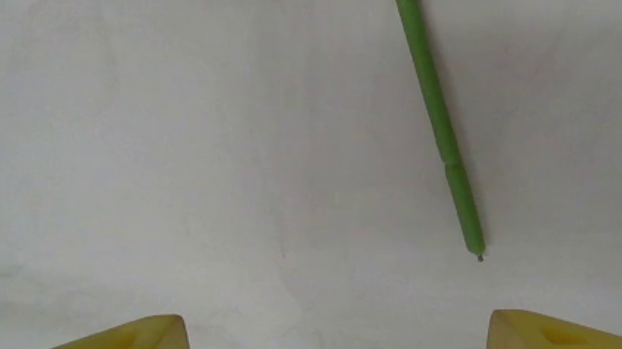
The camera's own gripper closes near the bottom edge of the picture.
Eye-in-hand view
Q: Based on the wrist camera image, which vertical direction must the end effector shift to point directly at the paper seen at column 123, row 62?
Up.
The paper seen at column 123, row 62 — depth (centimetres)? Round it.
19 centimetres.
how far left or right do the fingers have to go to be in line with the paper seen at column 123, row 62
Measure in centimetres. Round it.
7 centimetres left.
